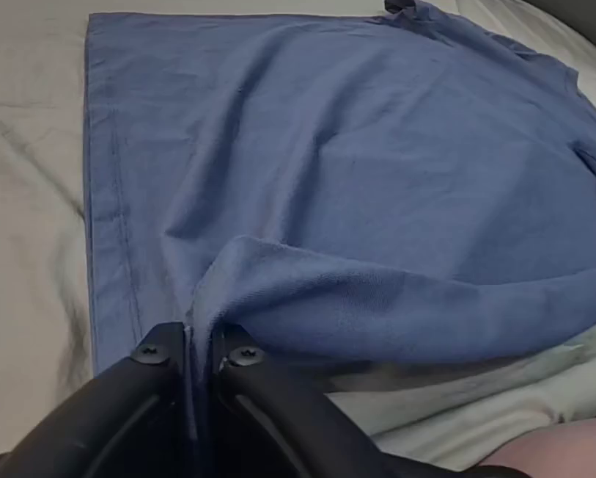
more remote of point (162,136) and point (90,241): point (162,136)
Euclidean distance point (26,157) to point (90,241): 4 inches
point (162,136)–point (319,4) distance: 17 inches
